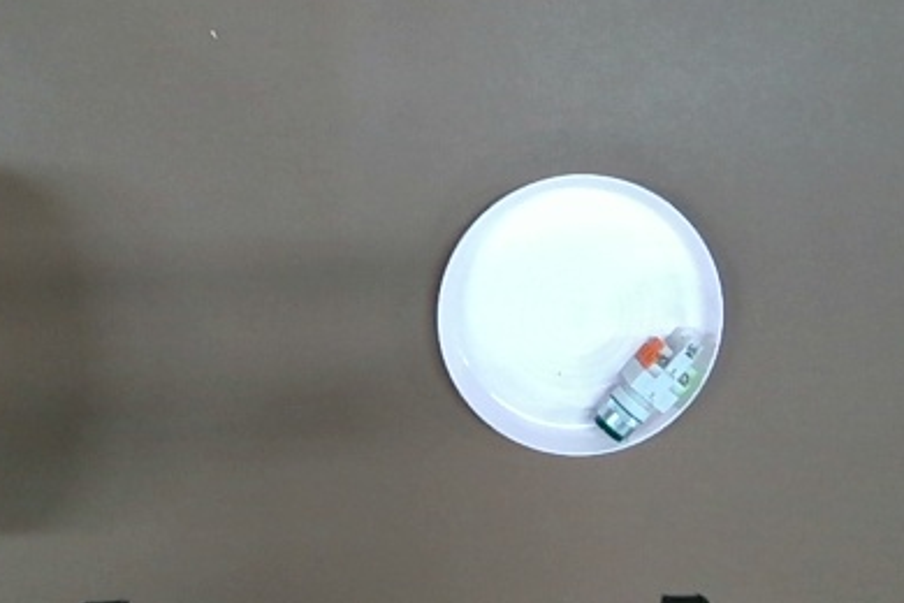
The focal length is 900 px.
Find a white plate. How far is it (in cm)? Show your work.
Pixel: (580, 267)
Endpoints: (439, 314), (722, 314)
Apparent span = 722 - 439 = 283 px
True span ≈ 18.4 cm
Depth = focal length × true span / apparent span = 900 × 18.4 / 283 = 58.5 cm
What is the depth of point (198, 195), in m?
0.592
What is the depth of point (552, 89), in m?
0.577
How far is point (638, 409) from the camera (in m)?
0.579
